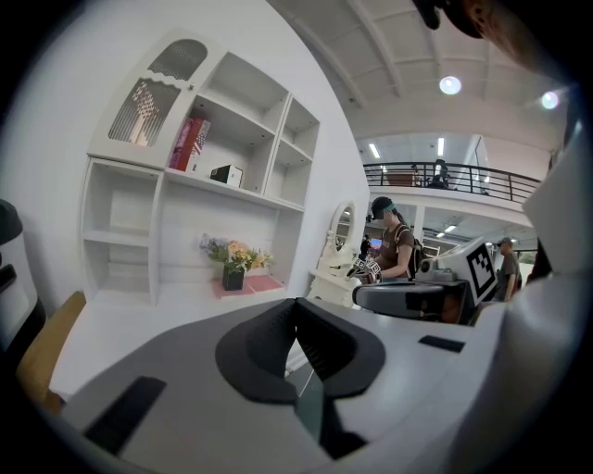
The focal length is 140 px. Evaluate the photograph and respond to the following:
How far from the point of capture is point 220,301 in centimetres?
57.2

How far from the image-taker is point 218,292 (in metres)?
0.62

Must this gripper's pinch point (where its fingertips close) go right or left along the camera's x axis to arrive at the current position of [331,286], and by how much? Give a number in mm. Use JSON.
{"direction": "right", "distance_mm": 325}

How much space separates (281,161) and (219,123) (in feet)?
1.50

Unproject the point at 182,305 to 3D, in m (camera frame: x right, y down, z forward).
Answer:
(-0.471, 0.298, 0.450)

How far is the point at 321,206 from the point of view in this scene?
1344mm

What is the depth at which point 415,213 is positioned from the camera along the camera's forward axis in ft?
10.31

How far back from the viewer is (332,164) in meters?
1.37

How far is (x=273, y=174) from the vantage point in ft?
2.96

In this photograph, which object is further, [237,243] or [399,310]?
[237,243]

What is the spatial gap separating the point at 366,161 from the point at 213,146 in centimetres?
532.8

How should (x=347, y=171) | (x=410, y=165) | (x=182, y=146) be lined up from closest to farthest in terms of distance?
1. (x=182, y=146)
2. (x=347, y=171)
3. (x=410, y=165)

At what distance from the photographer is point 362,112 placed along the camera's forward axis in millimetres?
3645

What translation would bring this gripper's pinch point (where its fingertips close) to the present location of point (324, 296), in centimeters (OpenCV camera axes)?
(27.6, 55.4, 115.3)

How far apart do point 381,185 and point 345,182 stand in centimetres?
311.8

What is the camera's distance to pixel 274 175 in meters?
0.91

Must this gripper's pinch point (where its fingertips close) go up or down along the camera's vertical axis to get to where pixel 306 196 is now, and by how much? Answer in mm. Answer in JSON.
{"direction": "up", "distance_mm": 275}

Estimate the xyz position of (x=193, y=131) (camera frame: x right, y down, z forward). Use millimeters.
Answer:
(-411, -412, 413)

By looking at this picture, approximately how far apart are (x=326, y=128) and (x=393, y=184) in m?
3.84

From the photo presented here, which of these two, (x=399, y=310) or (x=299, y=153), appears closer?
(x=399, y=310)

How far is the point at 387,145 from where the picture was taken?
3931mm

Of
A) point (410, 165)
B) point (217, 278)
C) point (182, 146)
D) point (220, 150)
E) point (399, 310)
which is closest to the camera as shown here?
point (399, 310)

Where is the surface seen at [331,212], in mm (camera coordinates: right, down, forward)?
(393, -234, 1488)

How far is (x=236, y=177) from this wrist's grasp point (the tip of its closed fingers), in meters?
0.60

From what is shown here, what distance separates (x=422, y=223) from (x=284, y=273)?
3.96m

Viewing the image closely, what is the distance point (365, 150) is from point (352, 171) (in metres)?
3.83

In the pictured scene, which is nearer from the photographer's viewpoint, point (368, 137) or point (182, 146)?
point (182, 146)
